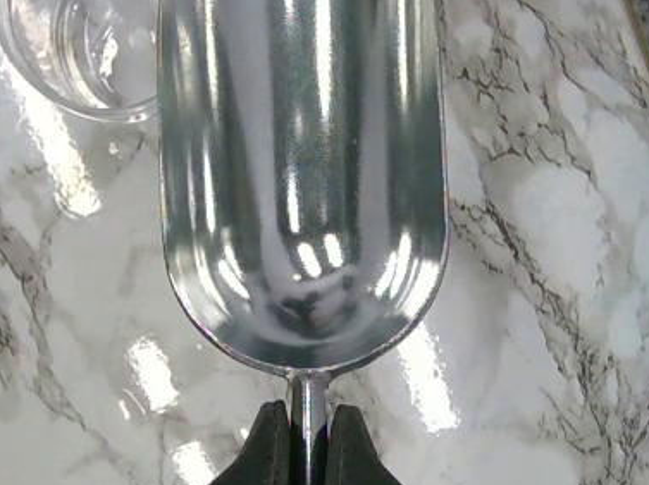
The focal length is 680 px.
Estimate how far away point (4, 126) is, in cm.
30.4
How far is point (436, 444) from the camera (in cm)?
34.1
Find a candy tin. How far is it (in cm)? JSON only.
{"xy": [648, 11], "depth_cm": 30.0}
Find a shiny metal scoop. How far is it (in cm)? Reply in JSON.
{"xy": [303, 140], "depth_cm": 11.9}
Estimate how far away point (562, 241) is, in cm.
32.9
